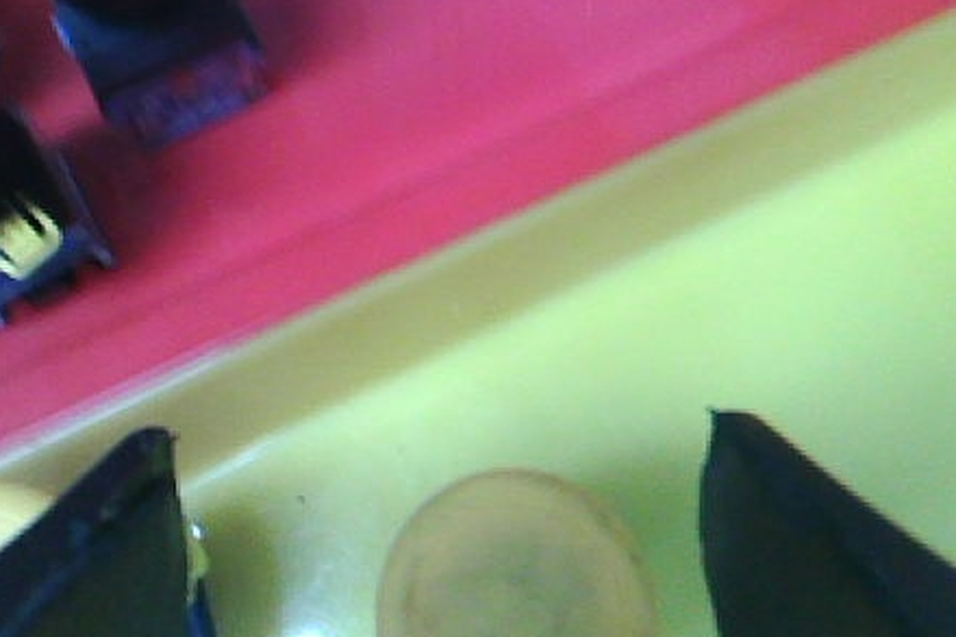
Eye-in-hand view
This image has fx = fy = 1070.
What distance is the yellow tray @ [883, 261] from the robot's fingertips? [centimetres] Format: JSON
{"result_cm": 15.3}
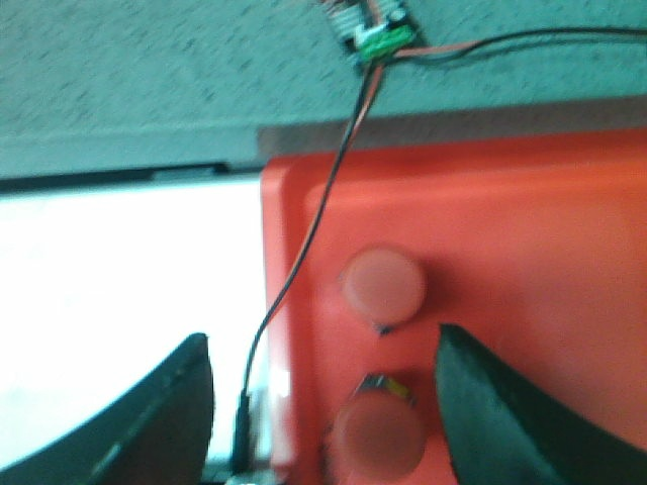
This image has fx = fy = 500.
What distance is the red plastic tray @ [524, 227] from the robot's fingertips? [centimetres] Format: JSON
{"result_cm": 22.2}
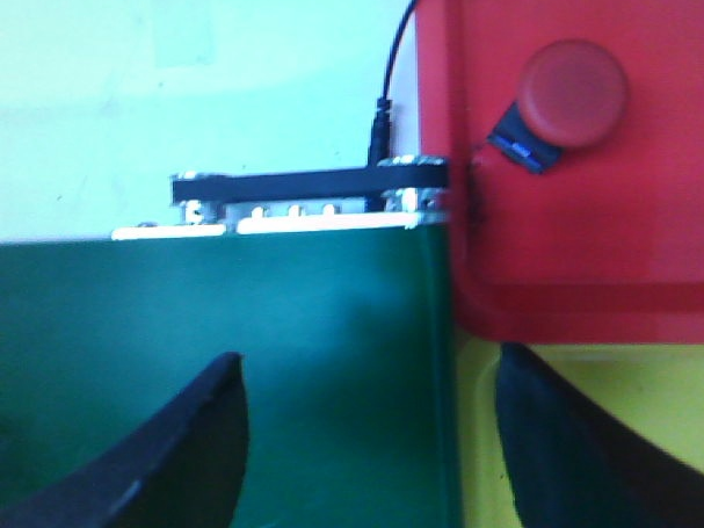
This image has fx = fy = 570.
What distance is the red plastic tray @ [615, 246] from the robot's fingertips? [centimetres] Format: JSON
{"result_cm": 19.0}
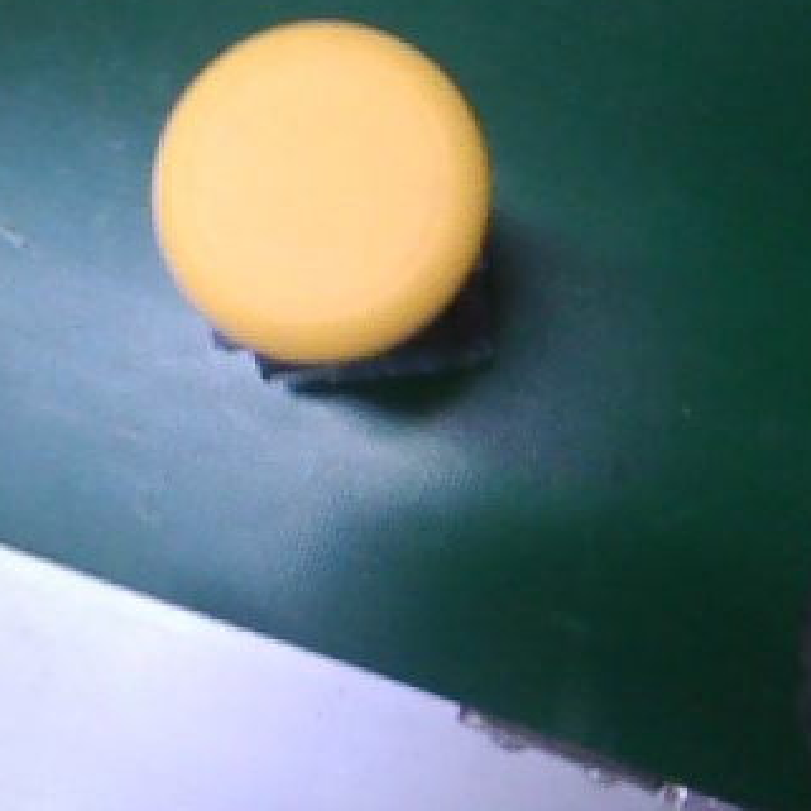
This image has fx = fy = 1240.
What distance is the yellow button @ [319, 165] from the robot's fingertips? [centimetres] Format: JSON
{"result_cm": 5.3}
